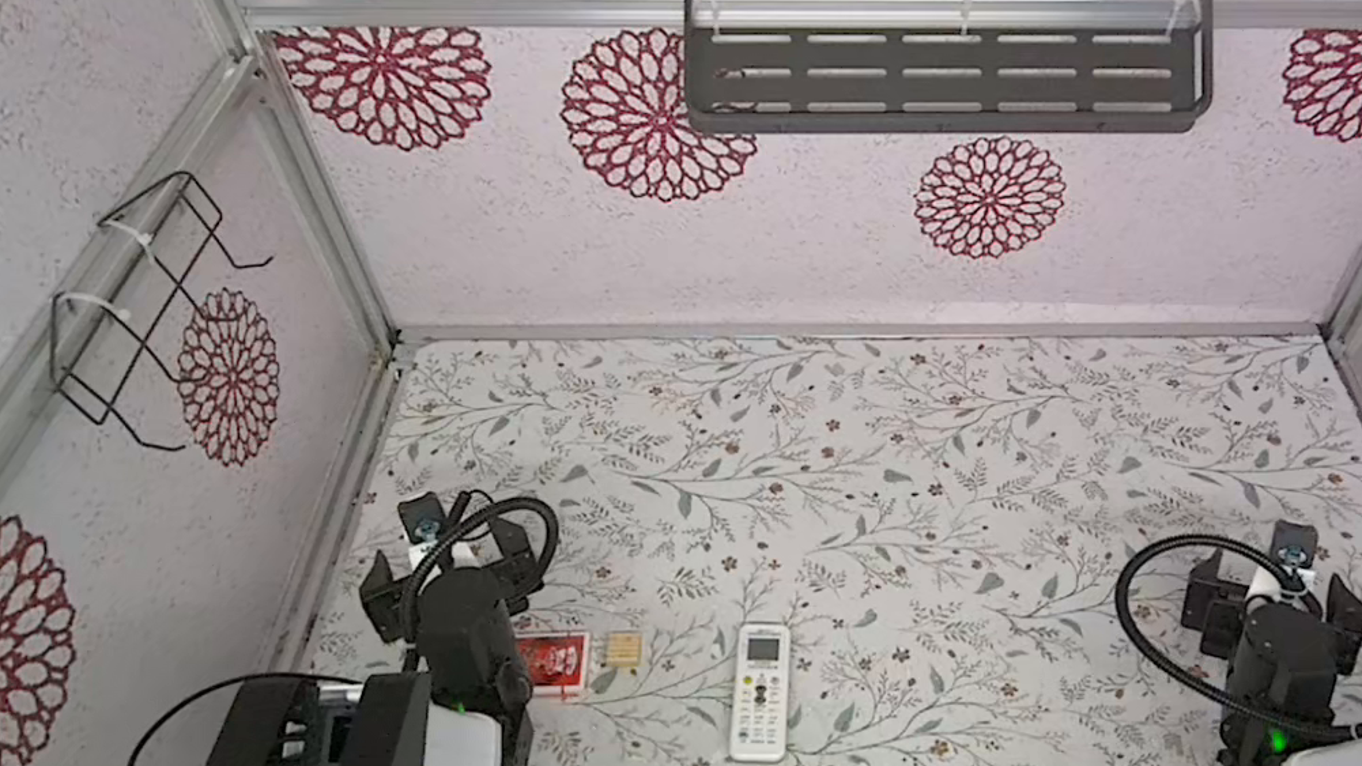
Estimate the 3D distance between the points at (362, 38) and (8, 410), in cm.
49.1
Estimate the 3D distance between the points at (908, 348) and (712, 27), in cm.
44.5
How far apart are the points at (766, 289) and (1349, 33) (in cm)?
67.3
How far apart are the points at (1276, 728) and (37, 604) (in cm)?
90.0
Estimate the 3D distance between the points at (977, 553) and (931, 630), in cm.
10.4
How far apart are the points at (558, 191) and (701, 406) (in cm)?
28.7
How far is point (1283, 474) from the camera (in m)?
1.107
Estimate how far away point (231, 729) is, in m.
0.501
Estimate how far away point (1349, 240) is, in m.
1.190
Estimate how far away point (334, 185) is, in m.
1.103
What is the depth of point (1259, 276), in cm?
123.2
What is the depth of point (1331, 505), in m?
1.079
